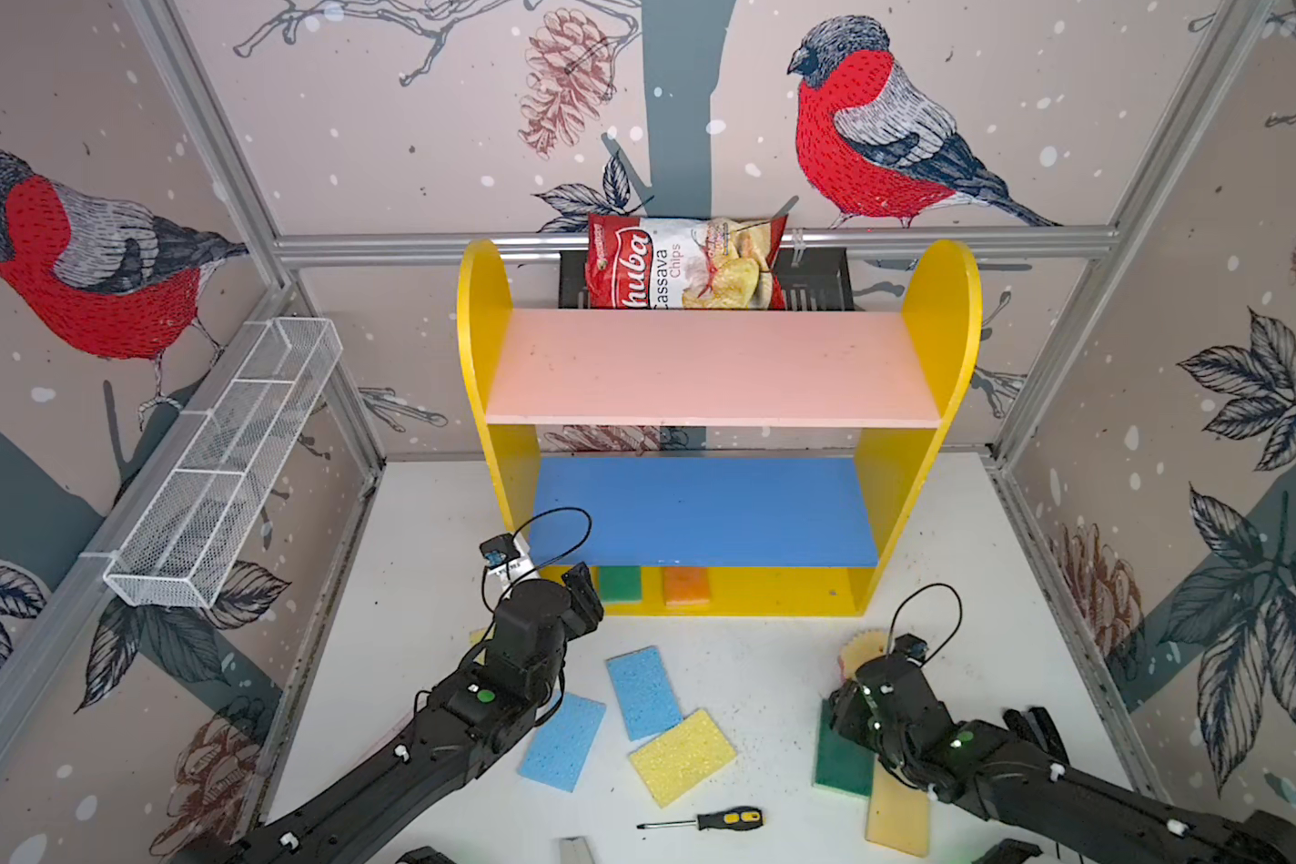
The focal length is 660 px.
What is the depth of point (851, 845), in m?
0.81
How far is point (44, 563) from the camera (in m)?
0.62
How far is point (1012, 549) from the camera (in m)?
1.10
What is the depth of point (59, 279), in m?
0.64
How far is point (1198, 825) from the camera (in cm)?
46.9
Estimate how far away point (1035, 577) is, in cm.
106.8
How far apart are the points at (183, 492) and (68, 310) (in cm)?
20.4
